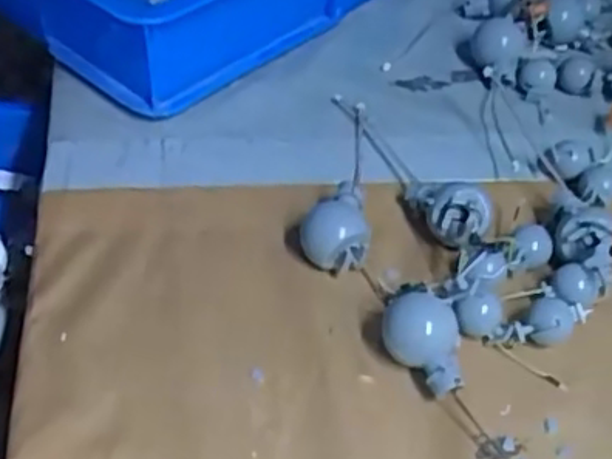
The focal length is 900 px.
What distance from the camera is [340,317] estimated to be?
47.6 cm

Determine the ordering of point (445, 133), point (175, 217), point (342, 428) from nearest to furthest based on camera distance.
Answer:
point (342, 428) < point (175, 217) < point (445, 133)

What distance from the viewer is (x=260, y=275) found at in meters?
0.499

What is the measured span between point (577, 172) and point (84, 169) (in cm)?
30.5

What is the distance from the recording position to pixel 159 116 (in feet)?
1.902

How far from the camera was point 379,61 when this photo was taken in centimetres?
64.8

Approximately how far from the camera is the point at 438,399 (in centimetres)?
43.3

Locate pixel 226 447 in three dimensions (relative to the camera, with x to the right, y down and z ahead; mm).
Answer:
(-36, 100, 414)

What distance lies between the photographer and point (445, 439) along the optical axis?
420 millimetres

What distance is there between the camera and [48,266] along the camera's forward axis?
19.64 inches

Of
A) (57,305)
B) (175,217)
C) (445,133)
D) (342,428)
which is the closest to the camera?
(342,428)

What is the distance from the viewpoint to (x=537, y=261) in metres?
0.496

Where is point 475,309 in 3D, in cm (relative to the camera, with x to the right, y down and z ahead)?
(8.6, 4.1, 45.3)

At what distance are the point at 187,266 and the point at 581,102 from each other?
0.310 metres

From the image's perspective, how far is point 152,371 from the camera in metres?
0.443

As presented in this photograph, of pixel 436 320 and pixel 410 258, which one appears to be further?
pixel 410 258

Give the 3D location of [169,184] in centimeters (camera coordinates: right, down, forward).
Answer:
(-8.4, -2.8, 55.6)

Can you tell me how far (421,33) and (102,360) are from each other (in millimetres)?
379

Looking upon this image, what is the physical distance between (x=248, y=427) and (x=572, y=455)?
15.4cm

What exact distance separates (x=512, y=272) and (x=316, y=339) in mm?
118

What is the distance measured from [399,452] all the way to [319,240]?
0.124 m

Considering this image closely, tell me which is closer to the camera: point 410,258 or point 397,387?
point 397,387
